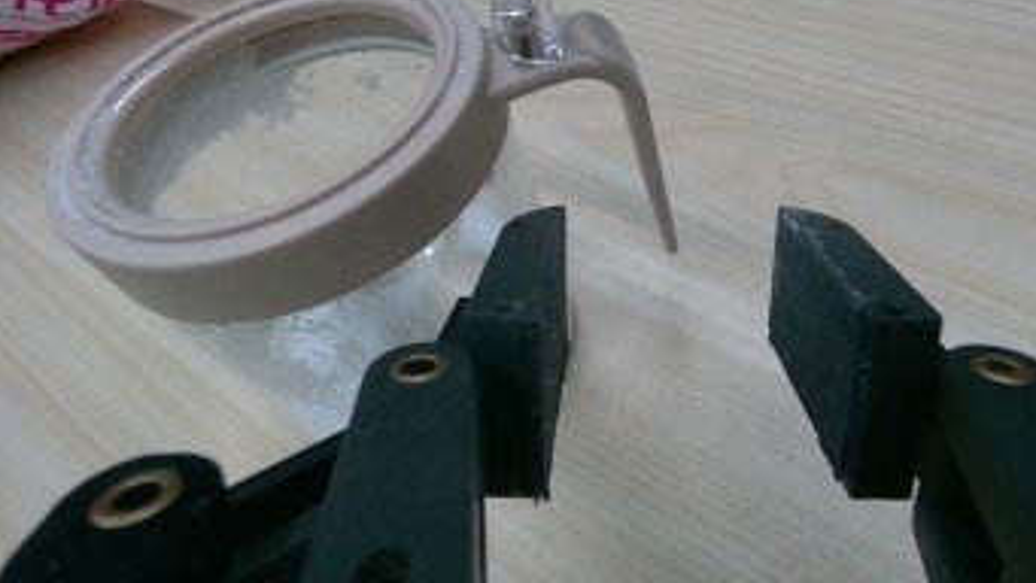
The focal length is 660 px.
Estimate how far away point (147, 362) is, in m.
0.199
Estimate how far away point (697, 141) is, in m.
0.228
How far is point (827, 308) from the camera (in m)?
0.083
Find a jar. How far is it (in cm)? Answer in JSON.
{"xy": [360, 177], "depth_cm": 10.1}
